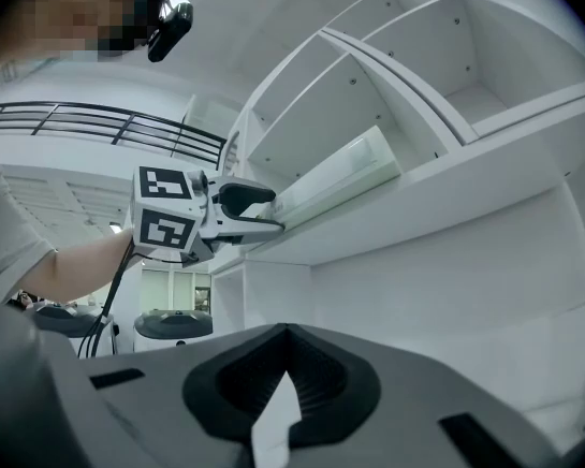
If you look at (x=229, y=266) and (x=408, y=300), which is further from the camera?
(x=229, y=266)

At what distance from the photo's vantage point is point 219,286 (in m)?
0.547

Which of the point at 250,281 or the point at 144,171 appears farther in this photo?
the point at 250,281

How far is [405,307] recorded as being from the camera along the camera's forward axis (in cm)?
29.7

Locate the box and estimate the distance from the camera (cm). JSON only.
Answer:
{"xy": [342, 171], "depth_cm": 17.4}

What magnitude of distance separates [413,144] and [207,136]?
2.947 metres

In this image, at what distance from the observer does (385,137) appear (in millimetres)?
386

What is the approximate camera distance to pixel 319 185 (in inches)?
7.78

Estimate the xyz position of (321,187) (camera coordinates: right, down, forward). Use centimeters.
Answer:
(3.6, -5.7, 19.5)

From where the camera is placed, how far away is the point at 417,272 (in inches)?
11.61

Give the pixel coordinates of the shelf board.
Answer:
(466, 179)

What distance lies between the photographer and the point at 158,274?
15.373 ft

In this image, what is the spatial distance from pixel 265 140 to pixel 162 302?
21.557 feet

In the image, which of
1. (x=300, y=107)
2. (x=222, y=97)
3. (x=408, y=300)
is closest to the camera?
(x=408, y=300)

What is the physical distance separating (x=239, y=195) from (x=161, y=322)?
904 millimetres

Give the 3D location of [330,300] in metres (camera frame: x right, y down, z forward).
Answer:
(0.108, 0.188, 0.439)

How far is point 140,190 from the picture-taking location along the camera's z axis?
113 millimetres

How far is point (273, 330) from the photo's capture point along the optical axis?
0.098m

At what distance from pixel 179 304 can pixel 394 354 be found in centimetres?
704.6
